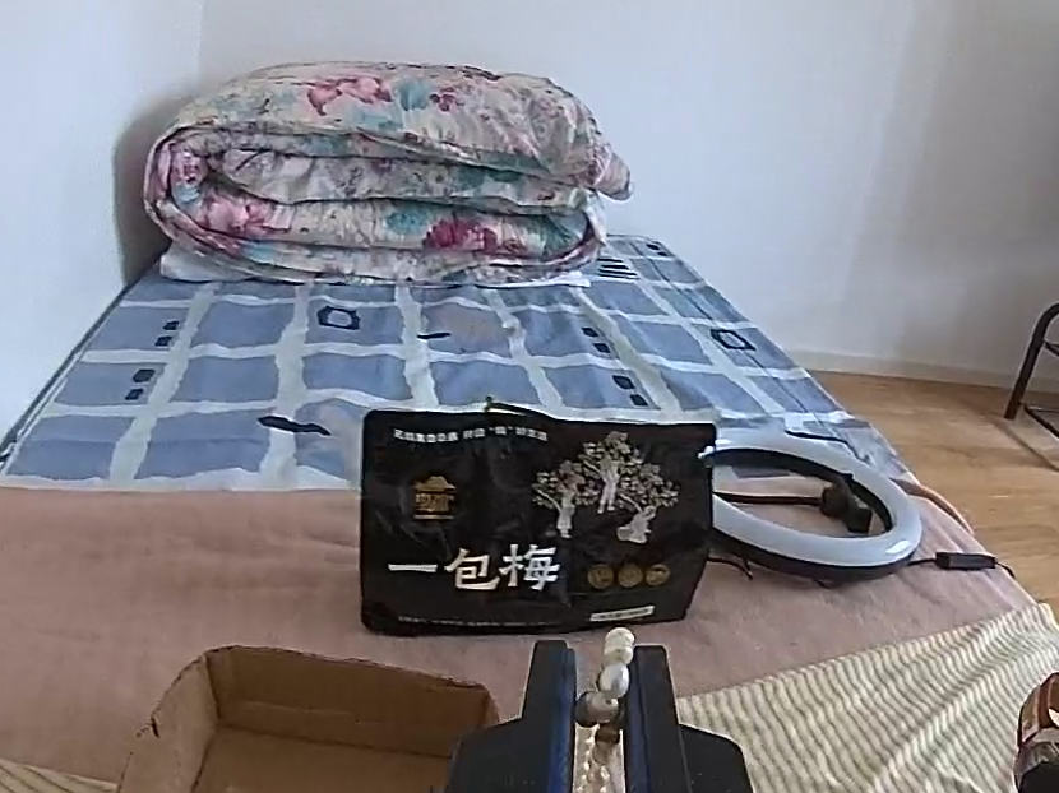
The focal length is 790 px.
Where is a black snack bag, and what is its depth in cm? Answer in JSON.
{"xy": [500, 518], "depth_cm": 49.8}
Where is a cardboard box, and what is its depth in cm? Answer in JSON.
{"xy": [295, 754], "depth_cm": 39.3}
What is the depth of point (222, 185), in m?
1.022
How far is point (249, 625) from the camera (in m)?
0.485
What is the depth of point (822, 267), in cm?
189.8
